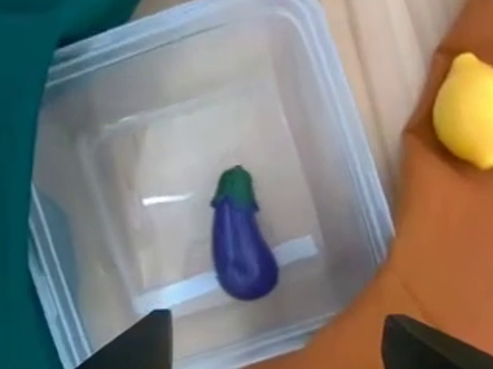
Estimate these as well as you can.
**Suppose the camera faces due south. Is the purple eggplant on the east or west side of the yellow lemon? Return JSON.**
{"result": "east"}

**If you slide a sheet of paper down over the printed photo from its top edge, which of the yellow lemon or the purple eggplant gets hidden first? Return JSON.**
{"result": "the yellow lemon"}

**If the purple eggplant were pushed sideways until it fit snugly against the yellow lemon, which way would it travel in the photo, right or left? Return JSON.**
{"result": "right"}

